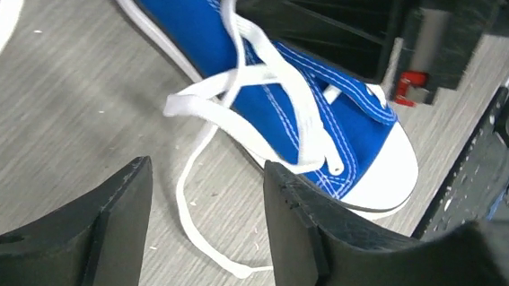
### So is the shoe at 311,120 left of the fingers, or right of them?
Right

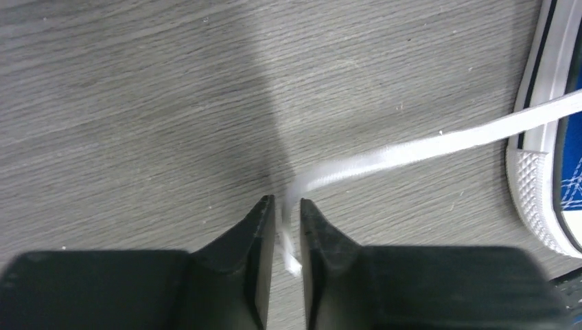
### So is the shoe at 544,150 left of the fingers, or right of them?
Right

